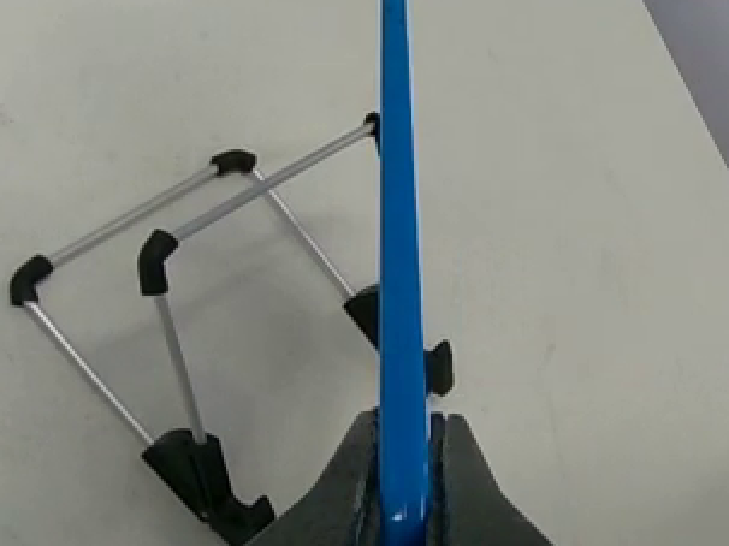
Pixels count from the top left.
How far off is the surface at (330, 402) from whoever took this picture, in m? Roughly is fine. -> 0.50 m
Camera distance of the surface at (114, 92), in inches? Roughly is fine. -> 20 in
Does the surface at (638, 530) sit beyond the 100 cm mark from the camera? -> Nope
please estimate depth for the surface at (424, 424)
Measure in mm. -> 118 mm
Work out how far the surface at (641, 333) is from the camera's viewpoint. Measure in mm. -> 668 mm
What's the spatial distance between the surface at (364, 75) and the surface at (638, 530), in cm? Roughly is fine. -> 34 cm
